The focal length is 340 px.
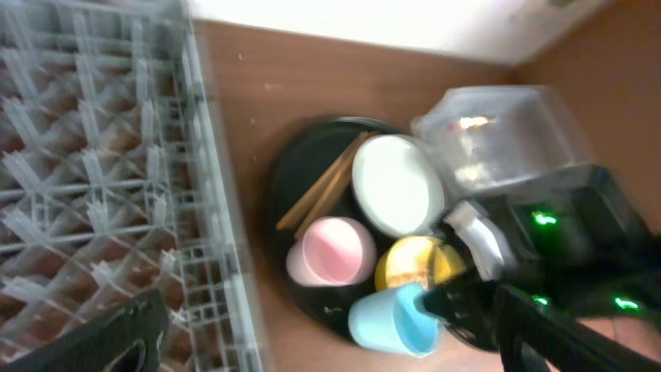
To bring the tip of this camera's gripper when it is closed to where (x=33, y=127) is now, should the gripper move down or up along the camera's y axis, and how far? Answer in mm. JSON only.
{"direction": "up", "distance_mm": 93}

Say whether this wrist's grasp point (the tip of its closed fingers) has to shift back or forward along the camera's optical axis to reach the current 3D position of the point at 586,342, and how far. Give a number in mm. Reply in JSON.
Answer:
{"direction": "back", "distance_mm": 32}

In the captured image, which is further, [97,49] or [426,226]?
[426,226]

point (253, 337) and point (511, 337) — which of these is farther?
point (253, 337)

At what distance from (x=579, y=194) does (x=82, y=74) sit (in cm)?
52.4

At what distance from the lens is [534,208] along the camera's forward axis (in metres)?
0.265

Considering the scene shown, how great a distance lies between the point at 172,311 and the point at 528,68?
1.052 m

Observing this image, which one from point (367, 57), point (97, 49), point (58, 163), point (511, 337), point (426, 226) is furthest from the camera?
point (367, 57)

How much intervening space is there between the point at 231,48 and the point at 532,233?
19.55 inches

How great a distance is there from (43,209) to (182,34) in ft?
0.803

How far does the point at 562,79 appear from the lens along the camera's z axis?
0.874m

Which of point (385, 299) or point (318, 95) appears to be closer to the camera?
point (385, 299)

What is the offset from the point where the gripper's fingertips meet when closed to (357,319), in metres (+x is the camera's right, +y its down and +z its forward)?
(0.034, 0.133, 0.325)

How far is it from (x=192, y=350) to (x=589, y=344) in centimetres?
37.2

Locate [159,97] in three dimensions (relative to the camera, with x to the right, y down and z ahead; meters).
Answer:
(-0.226, -0.117, 0.438)

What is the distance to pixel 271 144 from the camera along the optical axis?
50.4cm

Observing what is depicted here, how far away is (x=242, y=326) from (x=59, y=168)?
259mm

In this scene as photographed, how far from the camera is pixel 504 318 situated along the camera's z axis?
90mm

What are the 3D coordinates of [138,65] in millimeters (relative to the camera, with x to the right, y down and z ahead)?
(-218, -137, 377)

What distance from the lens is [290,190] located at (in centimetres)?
48.4

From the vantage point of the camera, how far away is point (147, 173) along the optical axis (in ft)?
1.289

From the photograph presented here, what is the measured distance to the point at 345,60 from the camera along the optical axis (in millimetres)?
654

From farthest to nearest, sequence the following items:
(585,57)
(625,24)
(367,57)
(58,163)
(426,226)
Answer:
(585,57) → (625,24) → (367,57) → (426,226) → (58,163)

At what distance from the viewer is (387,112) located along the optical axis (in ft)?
2.141

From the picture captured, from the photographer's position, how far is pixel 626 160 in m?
0.765

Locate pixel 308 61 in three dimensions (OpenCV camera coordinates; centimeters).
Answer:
(-4.2, -22.7, 60.7)

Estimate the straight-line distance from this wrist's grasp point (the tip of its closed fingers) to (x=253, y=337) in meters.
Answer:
0.236
